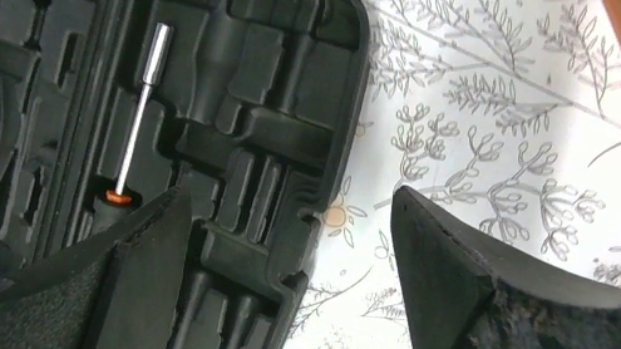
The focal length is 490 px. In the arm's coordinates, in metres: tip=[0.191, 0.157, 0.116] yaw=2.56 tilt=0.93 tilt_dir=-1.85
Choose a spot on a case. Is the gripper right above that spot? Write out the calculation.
Case: pixel (43, 11)
Going straight down, the gripper lands at: (371, 172)
Error right in the picture ≈ -0.200 m
Error up in the picture ≈ 0.096 m
Picture right, in the arm's axes = (cos(yaw), sin(yaw)) = (cos(2.56), sin(2.56)) = (-0.836, 0.549)
Picture up, in the arm's axes = (-sin(yaw), cos(yaw)) = (-0.549, -0.836)
Move = error right × picture right + error up × picture up = -0.200 × (-0.836, 0.549) + 0.096 × (-0.549, -0.836) = (0.114, -0.190) m
Goal = tip + move = (0.191, 0.157) + (0.114, -0.190) = (0.305, -0.033) m
Length of the move = √(0.114² + (-0.190)²) = 0.222 m
Lined up (within 0.02 m)? 0.222 ≥ 0.02, so no
